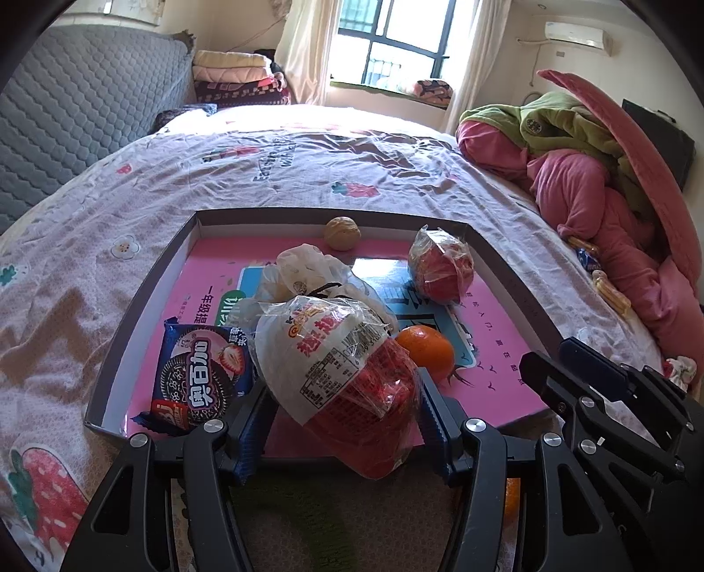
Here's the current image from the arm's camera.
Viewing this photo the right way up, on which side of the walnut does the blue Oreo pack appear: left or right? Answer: left
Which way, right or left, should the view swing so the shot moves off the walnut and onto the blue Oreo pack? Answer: left
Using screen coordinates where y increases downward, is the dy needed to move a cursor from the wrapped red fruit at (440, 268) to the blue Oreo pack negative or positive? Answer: positive
